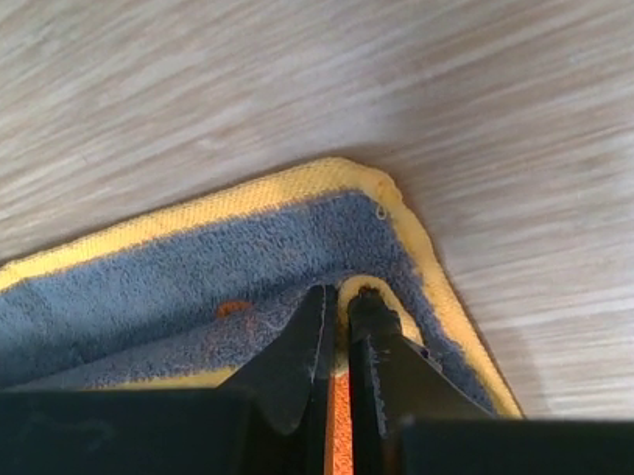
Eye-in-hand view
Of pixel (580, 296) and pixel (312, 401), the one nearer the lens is pixel (312, 401).
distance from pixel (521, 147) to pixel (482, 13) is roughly 2.9 cm
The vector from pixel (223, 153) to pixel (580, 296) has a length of 9.3 cm.
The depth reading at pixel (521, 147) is 12.3 cm.
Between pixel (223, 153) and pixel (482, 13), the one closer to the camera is pixel (482, 13).
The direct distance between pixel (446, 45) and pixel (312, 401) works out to 7.1 cm.
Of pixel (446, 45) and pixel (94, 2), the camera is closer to pixel (446, 45).
